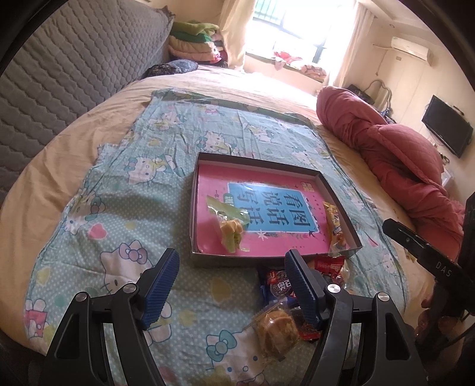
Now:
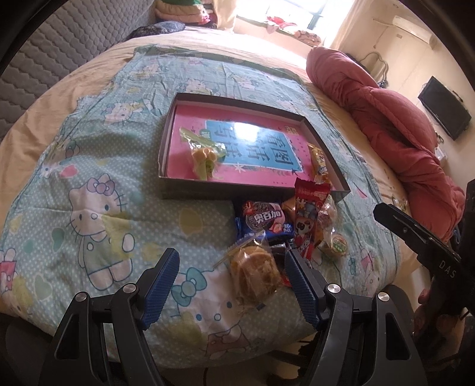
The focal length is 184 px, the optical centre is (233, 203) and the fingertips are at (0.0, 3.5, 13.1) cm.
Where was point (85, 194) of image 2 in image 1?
[118, 260]
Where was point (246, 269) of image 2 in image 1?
[271, 332]
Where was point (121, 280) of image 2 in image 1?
[161, 341]
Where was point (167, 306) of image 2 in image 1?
[203, 361]
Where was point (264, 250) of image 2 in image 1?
[285, 314]
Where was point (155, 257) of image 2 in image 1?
[191, 322]
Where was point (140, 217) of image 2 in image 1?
[175, 287]
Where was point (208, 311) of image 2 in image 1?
[238, 364]
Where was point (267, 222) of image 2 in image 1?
[288, 288]
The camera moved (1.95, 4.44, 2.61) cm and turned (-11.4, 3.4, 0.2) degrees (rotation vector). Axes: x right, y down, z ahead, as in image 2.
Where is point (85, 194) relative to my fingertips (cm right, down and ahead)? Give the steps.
Same point in image 1: (118, 260)
Lens distortion: too large to triangulate
Depth ≈ 16.4 cm
Right of the camera ≈ -17.6 cm
Down from the camera ≈ -1.1 cm
From the fingertips = (right, down, depth) - fingertips = (-17.6, -1.1, 16.4) - (0.0, 3.5, 13.1) = (-17.6, -4.6, 3.3) cm
Between the fingers? no
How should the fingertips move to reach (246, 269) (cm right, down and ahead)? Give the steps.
Same point in image 1: (271, 332)
Lens distortion: too large to triangulate
Depth ≈ 16.2 cm
Right of the camera ≈ 1.1 cm
Down from the camera ≈ 6.1 cm
From the fingertips = (right, down, depth) - fingertips = (1.1, 6.1, 16.2) - (0.0, 3.5, 13.1) = (1.1, 2.6, 3.1) cm
Between the fingers? no
